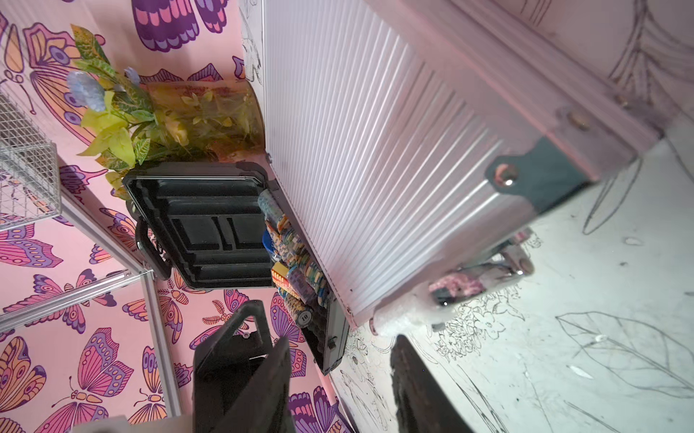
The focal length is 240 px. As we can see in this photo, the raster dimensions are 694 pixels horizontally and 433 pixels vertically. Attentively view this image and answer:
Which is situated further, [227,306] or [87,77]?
[227,306]

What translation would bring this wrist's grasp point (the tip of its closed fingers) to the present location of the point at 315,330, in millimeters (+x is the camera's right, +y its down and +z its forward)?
(-52, 171, 396)

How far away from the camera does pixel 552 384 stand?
0.144 m

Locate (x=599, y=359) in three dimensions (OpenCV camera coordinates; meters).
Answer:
(0.127, 0.068, 0.120)

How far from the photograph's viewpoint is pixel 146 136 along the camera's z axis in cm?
39.0

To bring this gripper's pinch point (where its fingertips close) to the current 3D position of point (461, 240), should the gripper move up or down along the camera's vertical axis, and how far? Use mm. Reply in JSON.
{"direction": "up", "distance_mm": 41}

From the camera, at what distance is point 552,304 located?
0.427ft

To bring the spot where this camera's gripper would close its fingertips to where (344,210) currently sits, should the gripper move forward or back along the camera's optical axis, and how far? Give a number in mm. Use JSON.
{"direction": "forward", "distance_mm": 69}

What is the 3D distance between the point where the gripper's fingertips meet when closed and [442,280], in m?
0.048

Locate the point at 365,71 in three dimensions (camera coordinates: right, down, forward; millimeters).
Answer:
(11, -57, 106)

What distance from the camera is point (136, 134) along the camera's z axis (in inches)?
14.79

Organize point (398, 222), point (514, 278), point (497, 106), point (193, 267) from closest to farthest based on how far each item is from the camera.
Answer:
point (497, 106)
point (514, 278)
point (398, 222)
point (193, 267)

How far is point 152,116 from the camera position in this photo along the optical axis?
1.279ft

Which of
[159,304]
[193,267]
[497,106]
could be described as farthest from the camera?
[159,304]

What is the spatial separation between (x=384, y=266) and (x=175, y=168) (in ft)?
1.309

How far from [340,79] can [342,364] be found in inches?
22.00

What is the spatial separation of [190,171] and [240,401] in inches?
16.06

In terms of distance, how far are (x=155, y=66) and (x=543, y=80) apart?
57.9 centimetres

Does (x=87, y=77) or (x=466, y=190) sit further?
(x=87, y=77)

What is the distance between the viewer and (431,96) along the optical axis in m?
0.083

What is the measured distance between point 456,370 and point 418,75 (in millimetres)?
229

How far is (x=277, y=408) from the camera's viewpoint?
0.255 ft

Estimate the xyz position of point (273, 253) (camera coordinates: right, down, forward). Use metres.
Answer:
(-0.117, 0.066, 0.426)

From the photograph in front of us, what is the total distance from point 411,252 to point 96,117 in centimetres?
49.8

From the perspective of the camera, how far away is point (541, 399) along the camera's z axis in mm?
152

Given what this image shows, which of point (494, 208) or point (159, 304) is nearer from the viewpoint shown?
point (494, 208)

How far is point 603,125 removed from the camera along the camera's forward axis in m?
0.066
